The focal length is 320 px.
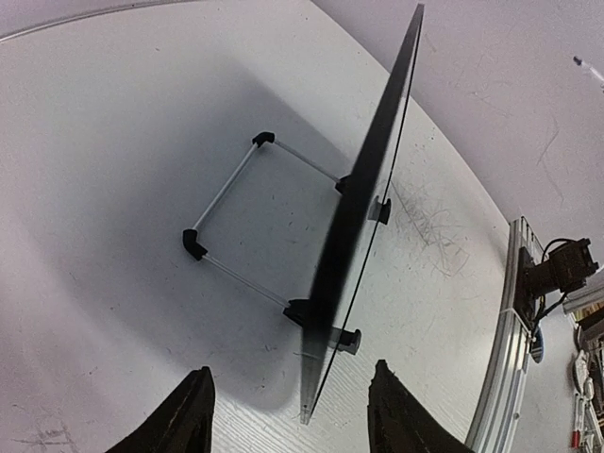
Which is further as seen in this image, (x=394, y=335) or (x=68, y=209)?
(x=394, y=335)

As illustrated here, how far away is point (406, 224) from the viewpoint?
0.41 m

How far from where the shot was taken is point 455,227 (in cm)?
47.9

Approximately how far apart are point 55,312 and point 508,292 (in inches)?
25.12

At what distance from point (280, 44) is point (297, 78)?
86 mm

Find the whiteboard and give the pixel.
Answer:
(355, 226)

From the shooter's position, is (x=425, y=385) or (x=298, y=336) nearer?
(x=298, y=336)

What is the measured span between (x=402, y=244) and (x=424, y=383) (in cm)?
17.0

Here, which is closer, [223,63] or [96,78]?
[96,78]

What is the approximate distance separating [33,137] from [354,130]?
1.317 feet

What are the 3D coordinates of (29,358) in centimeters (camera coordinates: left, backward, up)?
(17.9, -15.3, -9.3)

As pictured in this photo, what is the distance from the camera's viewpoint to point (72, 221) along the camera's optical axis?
0.21m

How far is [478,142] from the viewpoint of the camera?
24.68 inches

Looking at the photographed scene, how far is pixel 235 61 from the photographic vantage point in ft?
1.29

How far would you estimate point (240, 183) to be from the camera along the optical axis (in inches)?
12.10

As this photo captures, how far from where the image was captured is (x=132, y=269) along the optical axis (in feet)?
0.72

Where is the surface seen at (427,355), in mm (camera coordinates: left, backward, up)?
(-154, -325, -154)

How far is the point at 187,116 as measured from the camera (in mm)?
311
